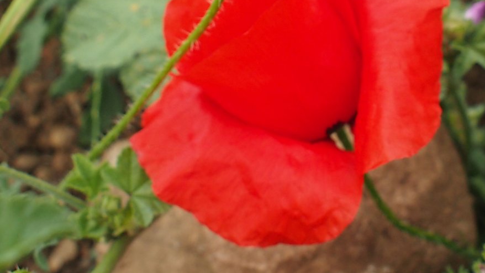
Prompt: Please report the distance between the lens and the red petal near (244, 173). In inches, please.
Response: 8.2 inches

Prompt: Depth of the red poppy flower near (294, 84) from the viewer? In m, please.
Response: 0.215 metres

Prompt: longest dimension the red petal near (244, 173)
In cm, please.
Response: 4.3 centimetres

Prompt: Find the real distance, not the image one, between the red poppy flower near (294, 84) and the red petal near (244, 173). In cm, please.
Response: 2.0 centimetres

